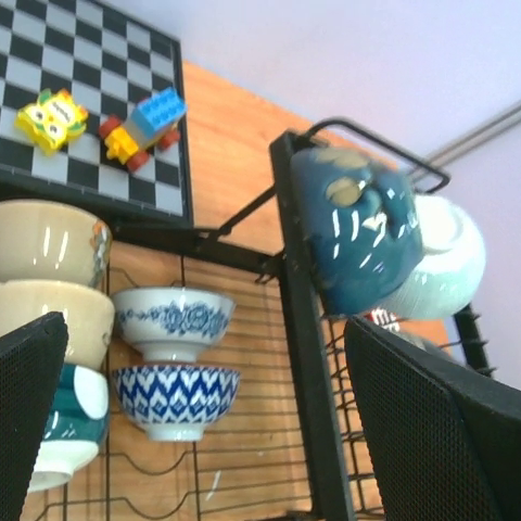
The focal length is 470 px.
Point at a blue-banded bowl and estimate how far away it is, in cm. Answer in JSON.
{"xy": [175, 396], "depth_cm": 36.6}
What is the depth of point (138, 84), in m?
0.606
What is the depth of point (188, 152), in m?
0.611
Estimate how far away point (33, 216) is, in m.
0.346
